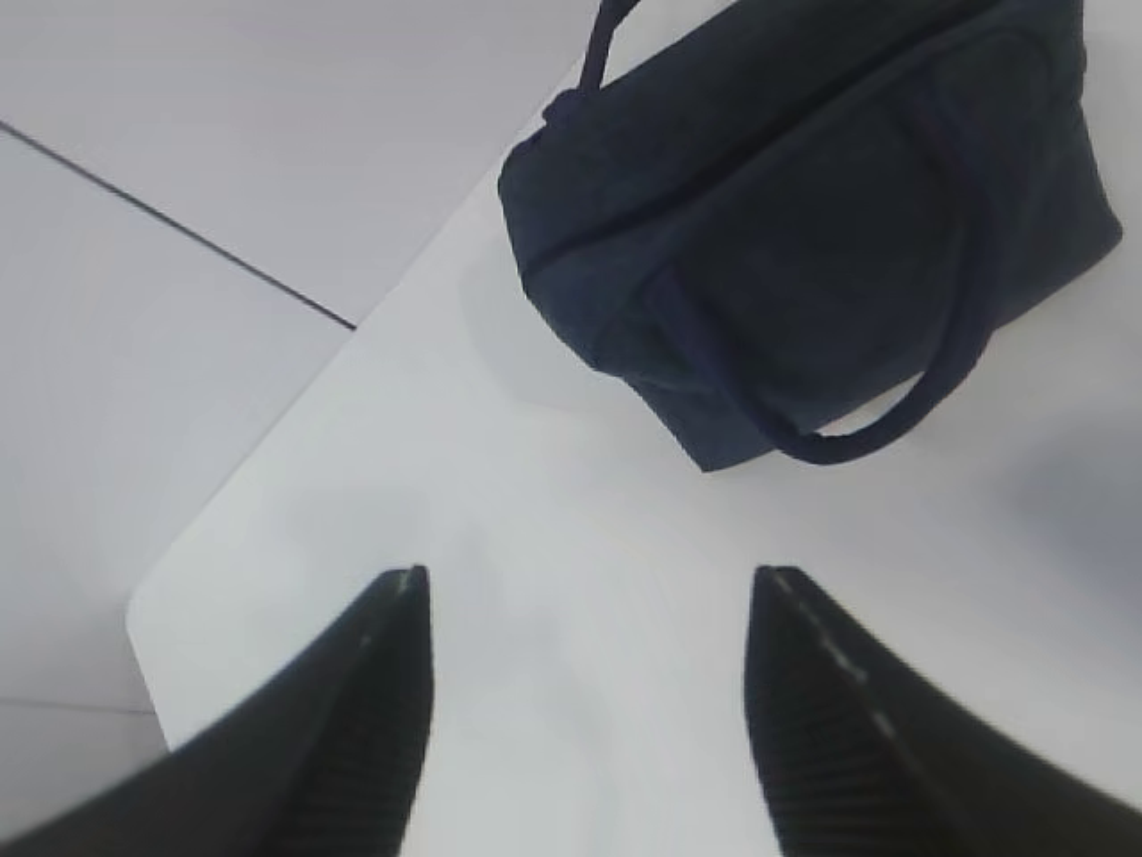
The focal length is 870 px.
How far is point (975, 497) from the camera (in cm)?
40.3
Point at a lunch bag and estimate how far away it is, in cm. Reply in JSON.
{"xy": [803, 199], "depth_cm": 32.7}
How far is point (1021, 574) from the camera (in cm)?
38.3
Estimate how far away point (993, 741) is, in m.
0.077
